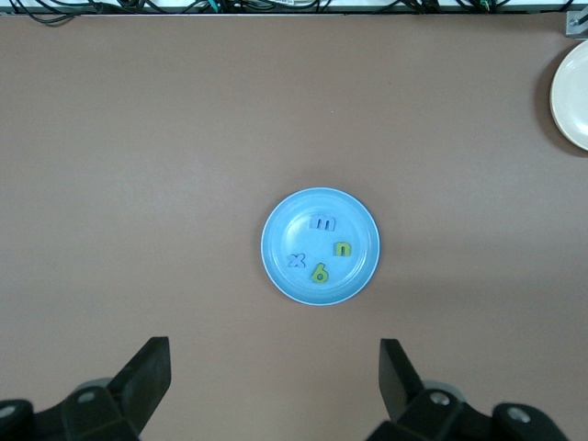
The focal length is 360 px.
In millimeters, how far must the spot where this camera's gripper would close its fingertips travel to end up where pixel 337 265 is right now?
463

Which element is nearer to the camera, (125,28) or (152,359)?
(152,359)

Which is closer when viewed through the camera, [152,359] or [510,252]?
[152,359]

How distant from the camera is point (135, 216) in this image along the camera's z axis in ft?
2.062

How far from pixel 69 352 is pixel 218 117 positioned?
0.499 metres

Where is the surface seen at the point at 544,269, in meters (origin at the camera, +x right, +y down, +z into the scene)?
(0.438, 0.080, 0.624)

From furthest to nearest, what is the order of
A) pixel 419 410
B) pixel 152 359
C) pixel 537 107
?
pixel 537 107 → pixel 152 359 → pixel 419 410

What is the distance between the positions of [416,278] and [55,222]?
64.9 cm

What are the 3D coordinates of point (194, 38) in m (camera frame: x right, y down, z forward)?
(-0.180, -0.327, 0.621)

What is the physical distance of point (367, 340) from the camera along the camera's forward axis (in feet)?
2.063

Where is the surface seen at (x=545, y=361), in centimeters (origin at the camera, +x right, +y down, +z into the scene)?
(44.2, 24.4, 62.7)

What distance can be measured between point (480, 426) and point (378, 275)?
1.757 feet

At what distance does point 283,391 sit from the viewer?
633 mm

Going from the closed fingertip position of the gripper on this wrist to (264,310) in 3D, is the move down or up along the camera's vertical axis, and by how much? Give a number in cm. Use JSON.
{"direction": "down", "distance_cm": 9.1}

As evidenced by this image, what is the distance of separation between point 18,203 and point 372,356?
27.01 inches

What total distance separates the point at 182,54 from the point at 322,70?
249mm

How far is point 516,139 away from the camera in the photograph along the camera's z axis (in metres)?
0.620

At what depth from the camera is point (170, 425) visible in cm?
63.6

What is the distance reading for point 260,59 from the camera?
0.621 metres

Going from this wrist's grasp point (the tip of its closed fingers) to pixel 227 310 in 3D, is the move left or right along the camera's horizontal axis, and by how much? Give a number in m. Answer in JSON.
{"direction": "left", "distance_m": 0.113}

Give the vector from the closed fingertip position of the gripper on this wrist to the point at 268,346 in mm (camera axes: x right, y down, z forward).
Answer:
(-40, 155, 467)

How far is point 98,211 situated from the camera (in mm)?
629

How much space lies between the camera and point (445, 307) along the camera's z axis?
62.6 centimetres

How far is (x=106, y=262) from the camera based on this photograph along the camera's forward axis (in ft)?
2.069

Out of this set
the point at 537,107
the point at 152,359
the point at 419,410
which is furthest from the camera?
the point at 537,107

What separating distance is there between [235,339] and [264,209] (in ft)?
0.773
